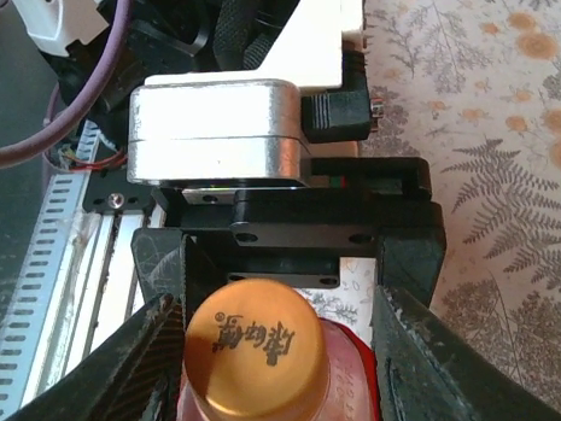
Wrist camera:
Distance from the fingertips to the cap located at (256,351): twelve millimetres.
